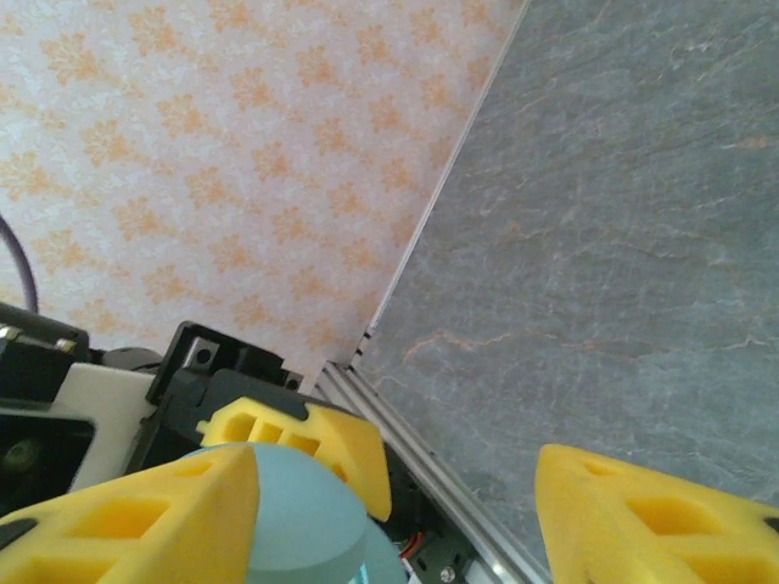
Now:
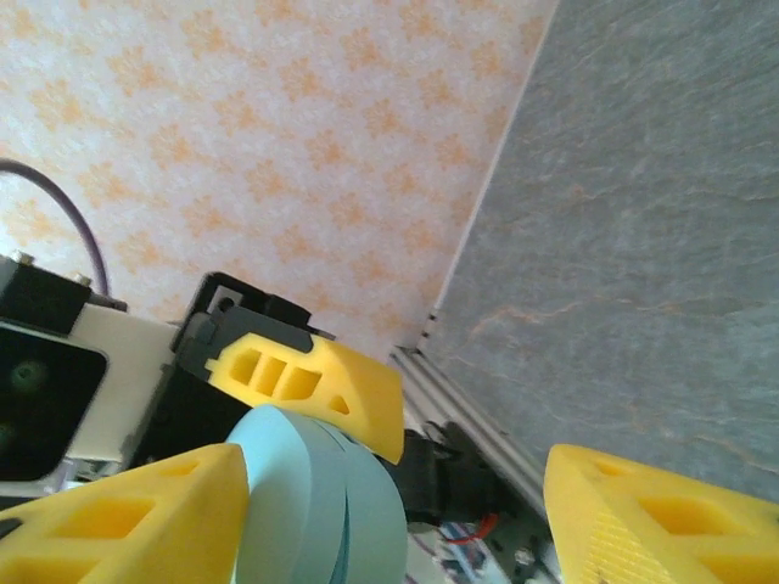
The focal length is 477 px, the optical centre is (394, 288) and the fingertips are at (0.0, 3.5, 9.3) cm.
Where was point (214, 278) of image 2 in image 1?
[191, 329]
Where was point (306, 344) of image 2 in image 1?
[301, 412]
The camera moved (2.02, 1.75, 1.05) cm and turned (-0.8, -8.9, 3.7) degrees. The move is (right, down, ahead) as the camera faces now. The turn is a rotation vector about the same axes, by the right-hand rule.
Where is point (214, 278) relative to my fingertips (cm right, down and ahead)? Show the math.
Same point in image 1: (191, 329)
Lens distortion: small
Without the rotation = (191, 329) rotated by (0.8, 8.9, -3.7) degrees = (276, 330)
Shift in x = 276 − 214 = 62 px
Pixels from centre = 276 − 394 = -118 px
Depth = (focal length × move right − pixels from centre × move ahead) ÷ shift = (477 × 2.02 − (-118) × 1.05) ÷ 62 = (963.54 − (-123.9)) ÷ 62 = 1087.44 ÷ 62 = 17.5 cm
Right of the camera = (x − centre x) × depth ÷ focal length = (214 − 394) × 17.5 ÷ 477 = -6.6 cm
Down from the camera = (y − centre y) × depth ÷ focal length = (278 − 288) × 17.5 ÷ 477 = -0.4 cm
Offset = (right, down, depth) − fingertips = (-6.6, -0.4, 17.5) − (0.0, 3.5, 9.3) = (-6.6, -3.9, 8.2) cm
Between the fingers? no
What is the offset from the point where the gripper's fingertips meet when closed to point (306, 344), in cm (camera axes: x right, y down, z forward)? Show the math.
Same point in image 1: (301, 412)
Lens distortion: small
Without the rotation = (301, 412) rotated by (0.8, 8.9, -3.7) degrees = (384, 406)
Shift in x = 384 − 306 = 78 px
Pixels from centre = 384 − 394 = -10 px
Depth = (focal length × move right − pixels from centre × move ahead) ÷ shift = (477 × 2.02 − (-10) × 1.05) ÷ 78 = (963.54 − (-10.5)) ÷ 78 = 974.04 ÷ 78 = 12.5 cm
Right of the camera = (x − centre x) × depth ÷ focal length = (306 − 394) × 12.5 ÷ 477 = -2.3 cm
Down from the camera = (y − centre y) × depth ÷ focal length = (344 − 288) × 12.5 ÷ 477 = 1.5 cm
Offset = (right, down, depth) − fingertips = (-2.3, 1.5, 12.5) − (0.0, 3.5, 9.3) = (-2.3, -2.0, 3.2) cm
Between the fingers? no
